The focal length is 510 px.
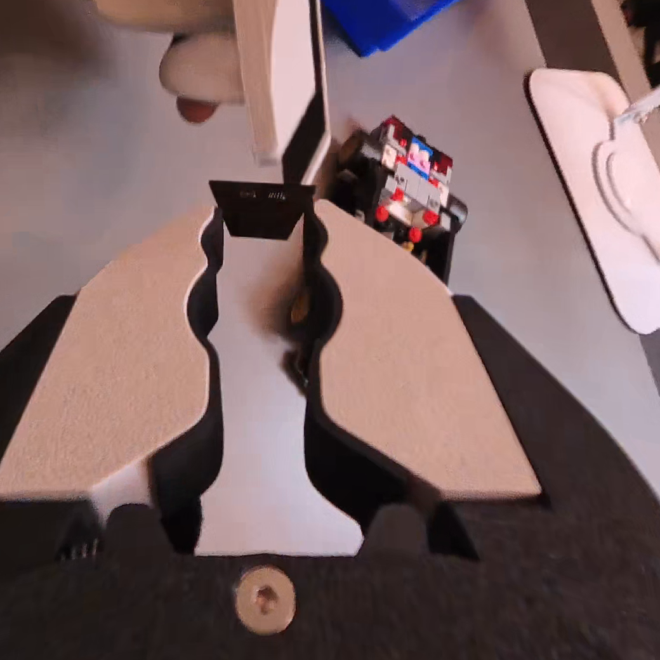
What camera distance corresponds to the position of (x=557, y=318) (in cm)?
37.2

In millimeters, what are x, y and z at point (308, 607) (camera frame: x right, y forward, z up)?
(-3, 55, -26)

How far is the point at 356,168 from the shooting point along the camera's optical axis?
265 millimetres

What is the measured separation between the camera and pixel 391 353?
8.6 cm

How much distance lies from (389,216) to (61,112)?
16.9 cm

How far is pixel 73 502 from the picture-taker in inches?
2.48

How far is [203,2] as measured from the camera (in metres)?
0.110

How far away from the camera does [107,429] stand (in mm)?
70

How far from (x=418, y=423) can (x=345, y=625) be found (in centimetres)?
2.9

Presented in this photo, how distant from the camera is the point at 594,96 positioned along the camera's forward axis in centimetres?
47.1

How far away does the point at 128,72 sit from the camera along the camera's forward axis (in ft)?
0.688

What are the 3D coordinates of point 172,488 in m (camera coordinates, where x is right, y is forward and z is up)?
(-0.022, 0.073, -0.021)

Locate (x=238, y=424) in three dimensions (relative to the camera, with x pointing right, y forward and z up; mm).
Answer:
(-40, 219, -37)

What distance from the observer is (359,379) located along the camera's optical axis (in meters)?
0.082
